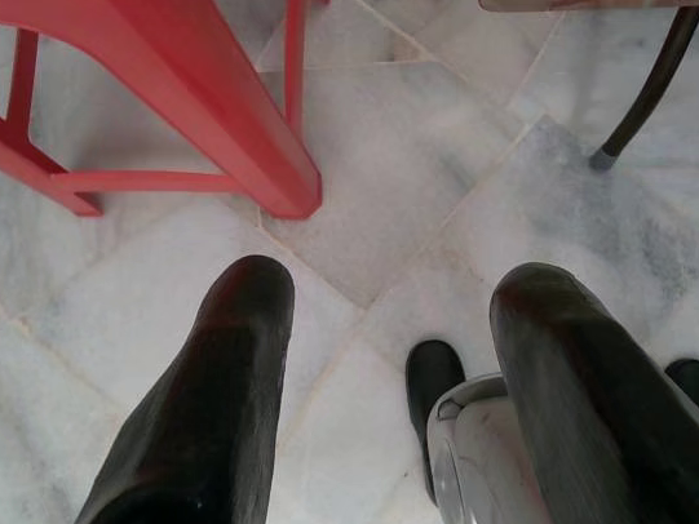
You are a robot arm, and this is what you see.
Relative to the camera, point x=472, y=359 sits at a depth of 62.6 cm.
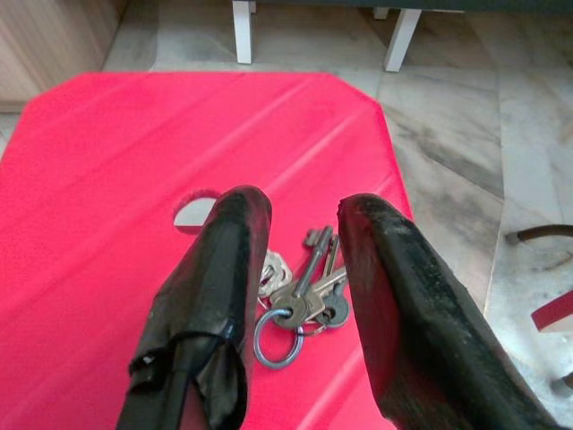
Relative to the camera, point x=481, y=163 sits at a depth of 82.5 cm.
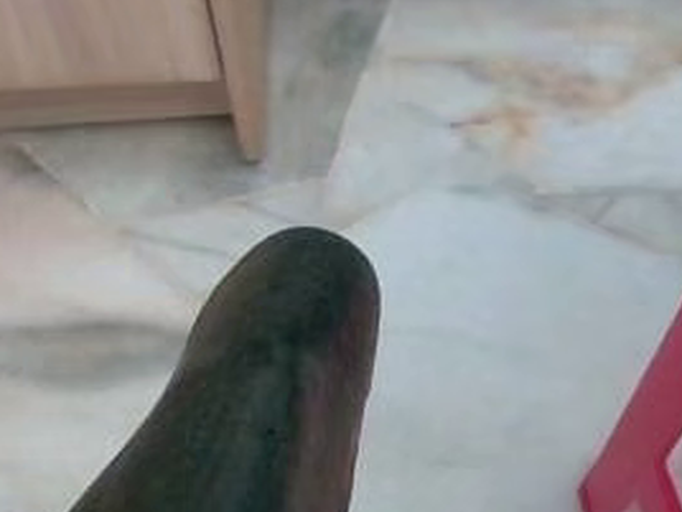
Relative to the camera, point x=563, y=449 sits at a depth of 68.0 cm.
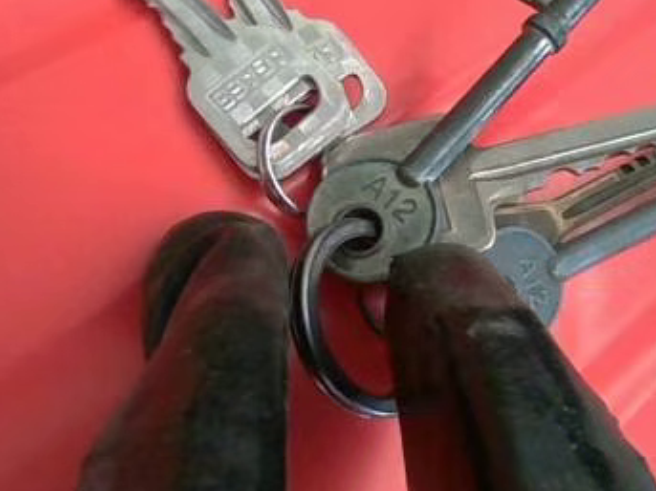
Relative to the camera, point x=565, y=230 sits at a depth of 12.5 cm.
